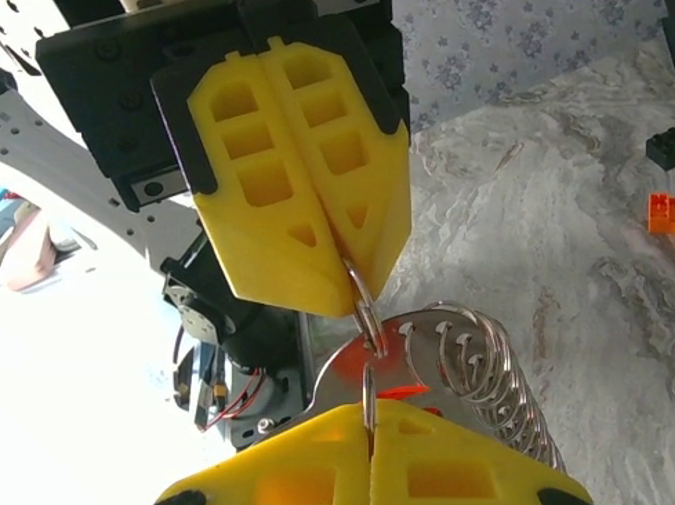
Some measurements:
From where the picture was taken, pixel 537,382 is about 16.2in away.
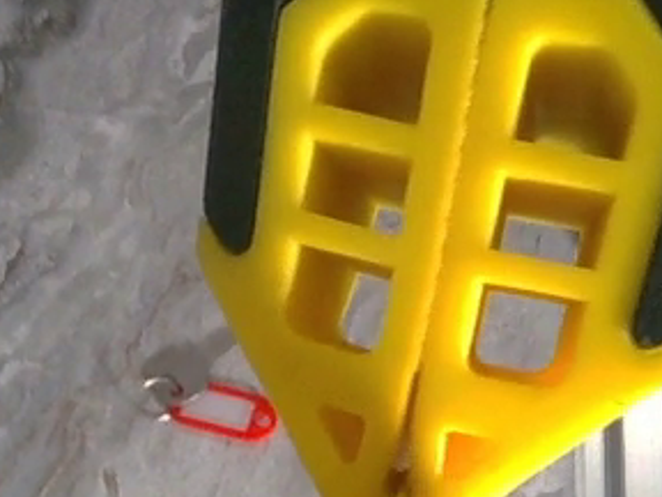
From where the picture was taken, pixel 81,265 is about 17.2in away.
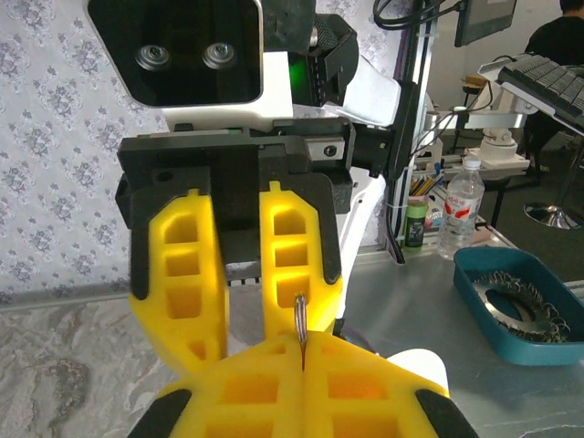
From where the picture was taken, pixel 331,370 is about 2.8in away.
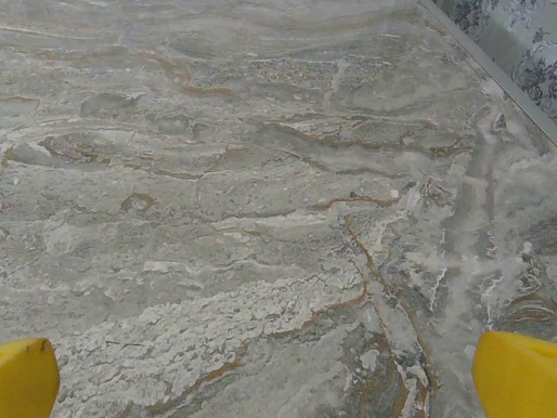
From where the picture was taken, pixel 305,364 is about 6.1in away.
